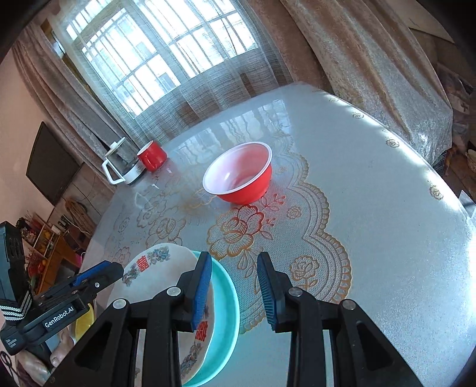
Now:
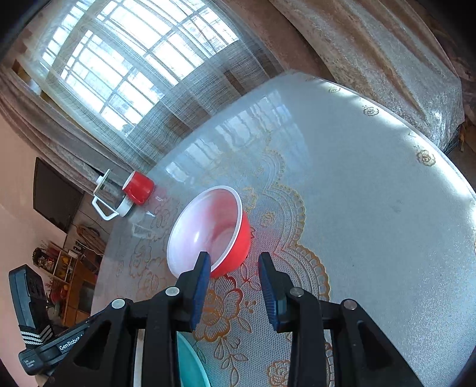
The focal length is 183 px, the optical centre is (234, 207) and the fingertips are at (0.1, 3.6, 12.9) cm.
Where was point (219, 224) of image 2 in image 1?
[245, 170]
